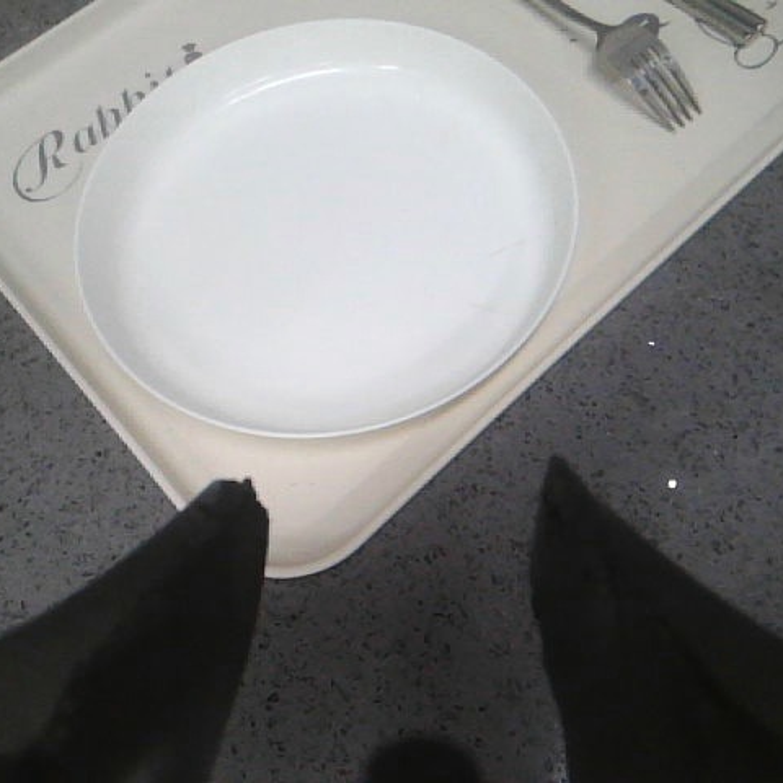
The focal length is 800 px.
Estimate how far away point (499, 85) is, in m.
0.32
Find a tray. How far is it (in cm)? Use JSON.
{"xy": [0, 155], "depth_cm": 34.4}
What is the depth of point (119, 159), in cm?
31.5
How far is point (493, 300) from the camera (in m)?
0.29
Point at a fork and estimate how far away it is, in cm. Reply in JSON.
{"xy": [632, 53], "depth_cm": 33.4}
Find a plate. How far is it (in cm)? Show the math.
Location: (327, 227)
Edge pixels: (77, 228), (575, 228)
Span in pixels = 575 - 77 = 498 px
Physical span ~ 18.2 cm
Depth = focal length * physical span / span in pixels = 800 * 18.2 / 498 = 29.2 cm
